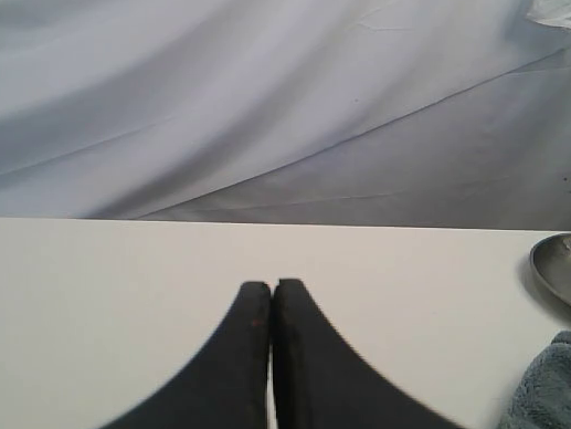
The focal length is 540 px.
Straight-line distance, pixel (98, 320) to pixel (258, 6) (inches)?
16.9 in

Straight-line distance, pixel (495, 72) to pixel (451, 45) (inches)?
2.9 in

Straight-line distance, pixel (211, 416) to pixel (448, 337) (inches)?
12.6 in

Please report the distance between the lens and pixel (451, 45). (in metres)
0.699 m

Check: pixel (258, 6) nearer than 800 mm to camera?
yes

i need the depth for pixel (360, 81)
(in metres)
0.709 m

